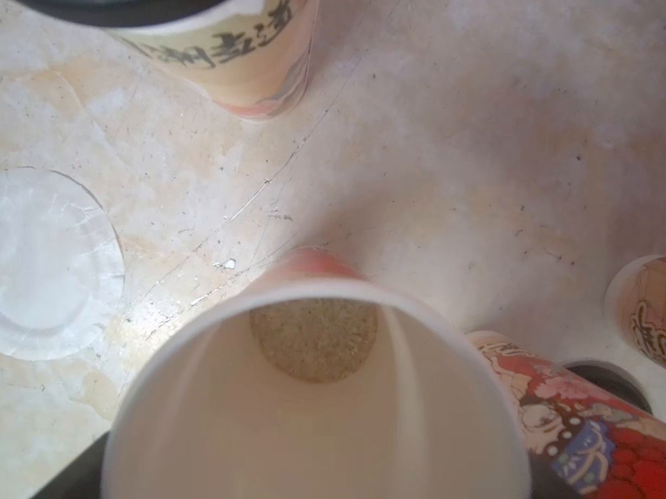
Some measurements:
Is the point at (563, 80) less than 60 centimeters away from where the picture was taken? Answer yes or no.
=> yes
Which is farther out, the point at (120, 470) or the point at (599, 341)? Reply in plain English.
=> The point at (599, 341) is more distant.
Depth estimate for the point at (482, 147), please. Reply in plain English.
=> Looks like 24 centimeters.
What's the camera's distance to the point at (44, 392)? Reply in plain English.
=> It's 23 centimeters away.
